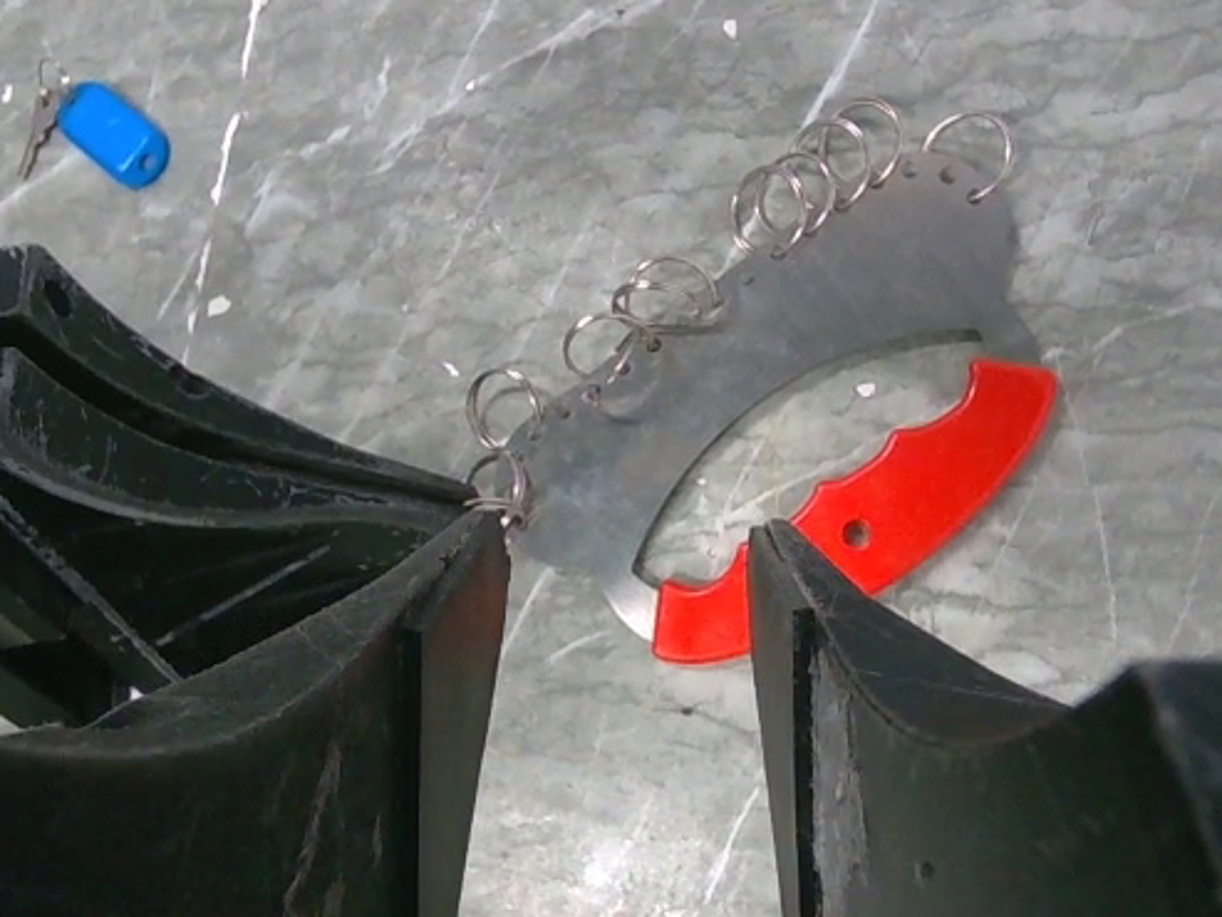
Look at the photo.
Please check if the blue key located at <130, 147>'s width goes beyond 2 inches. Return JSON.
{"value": false}
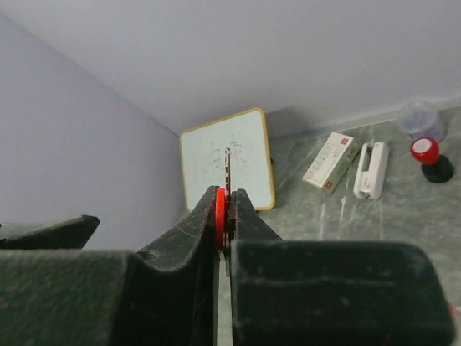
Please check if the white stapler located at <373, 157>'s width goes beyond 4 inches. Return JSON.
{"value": false}
